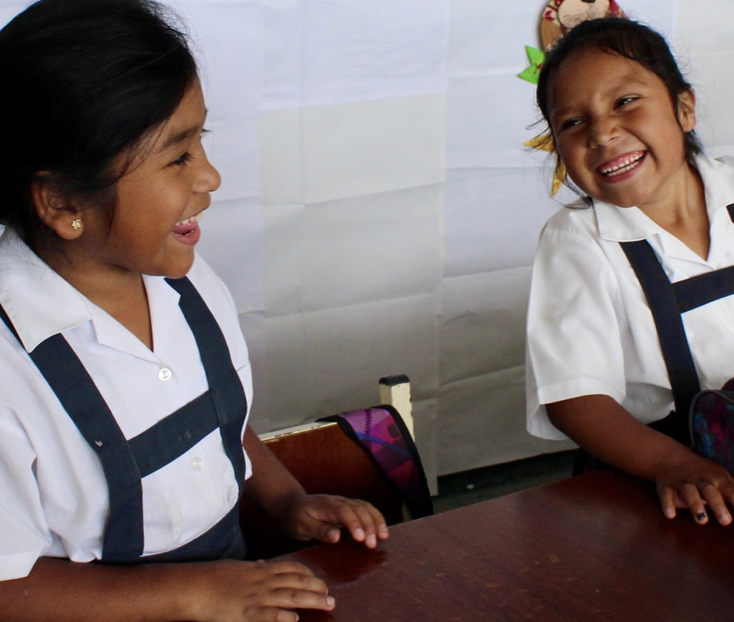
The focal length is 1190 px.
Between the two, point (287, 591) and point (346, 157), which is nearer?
point (287, 591)

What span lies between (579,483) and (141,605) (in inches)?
20.2

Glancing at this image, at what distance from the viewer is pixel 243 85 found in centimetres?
221

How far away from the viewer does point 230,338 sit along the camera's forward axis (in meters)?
1.38

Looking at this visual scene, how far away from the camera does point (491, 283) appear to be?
2646mm

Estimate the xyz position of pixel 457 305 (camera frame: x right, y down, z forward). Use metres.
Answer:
(0.20, -0.01, 2.62)

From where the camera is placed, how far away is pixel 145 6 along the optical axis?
1.20 meters

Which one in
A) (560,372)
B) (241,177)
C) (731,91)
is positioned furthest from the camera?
(731,91)

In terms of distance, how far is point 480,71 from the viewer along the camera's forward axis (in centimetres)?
246

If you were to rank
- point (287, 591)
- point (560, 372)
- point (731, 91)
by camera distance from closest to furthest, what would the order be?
point (287, 591) < point (560, 372) < point (731, 91)

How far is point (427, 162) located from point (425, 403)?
21.4 inches

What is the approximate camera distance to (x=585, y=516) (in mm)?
1252

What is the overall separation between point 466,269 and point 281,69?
64cm

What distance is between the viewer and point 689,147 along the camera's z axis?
5.56ft

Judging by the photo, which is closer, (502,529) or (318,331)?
(502,529)

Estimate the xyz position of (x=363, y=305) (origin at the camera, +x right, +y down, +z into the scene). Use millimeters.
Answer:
(-7, -13, 2501)

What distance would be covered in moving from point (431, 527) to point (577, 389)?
1.02 feet

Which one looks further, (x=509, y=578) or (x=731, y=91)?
(x=731, y=91)

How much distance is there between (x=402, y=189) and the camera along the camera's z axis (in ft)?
8.08

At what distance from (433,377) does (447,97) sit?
0.62 metres

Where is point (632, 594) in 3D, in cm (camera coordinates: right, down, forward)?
(24, 26, 110)

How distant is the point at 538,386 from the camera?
4.81 ft

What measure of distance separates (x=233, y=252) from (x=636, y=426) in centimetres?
111
